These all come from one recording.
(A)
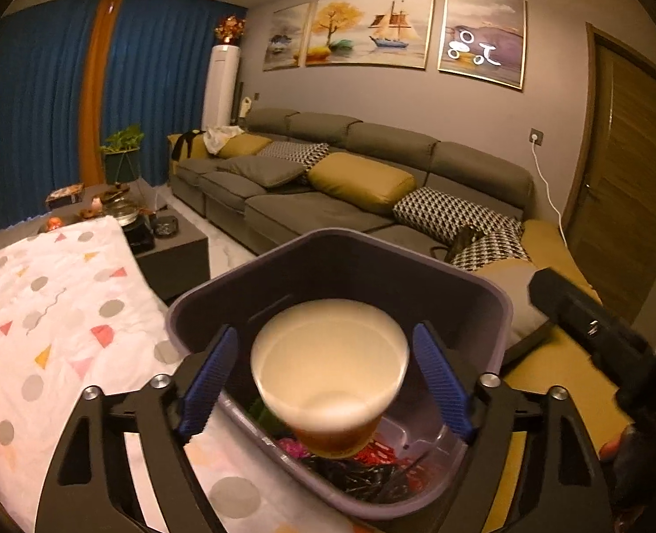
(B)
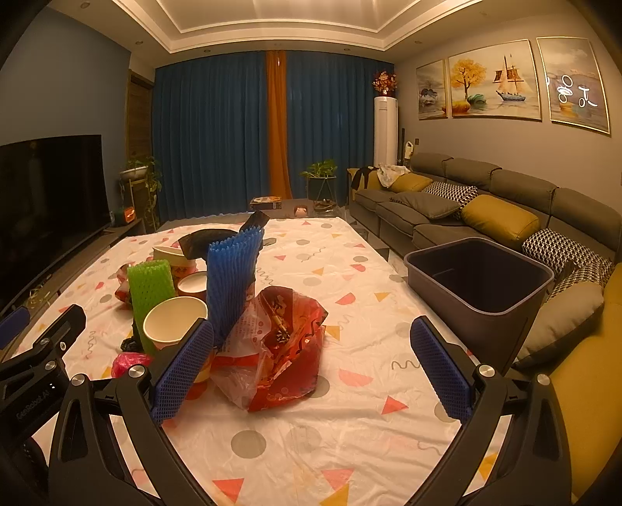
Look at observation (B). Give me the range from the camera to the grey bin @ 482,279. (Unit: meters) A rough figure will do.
0.4
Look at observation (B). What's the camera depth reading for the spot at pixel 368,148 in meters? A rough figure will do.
3.2
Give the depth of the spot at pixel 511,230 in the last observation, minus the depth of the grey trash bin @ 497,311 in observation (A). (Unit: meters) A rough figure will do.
0.9
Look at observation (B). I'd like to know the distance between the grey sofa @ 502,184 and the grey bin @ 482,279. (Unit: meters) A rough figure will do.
1.6
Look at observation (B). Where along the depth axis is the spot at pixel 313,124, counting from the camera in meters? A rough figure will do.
2.9
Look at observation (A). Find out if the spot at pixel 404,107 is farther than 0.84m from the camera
Yes
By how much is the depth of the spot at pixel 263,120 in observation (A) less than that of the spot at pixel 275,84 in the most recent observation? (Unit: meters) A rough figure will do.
0.4
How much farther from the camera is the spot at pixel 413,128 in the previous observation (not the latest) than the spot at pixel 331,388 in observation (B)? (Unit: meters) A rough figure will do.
1.4
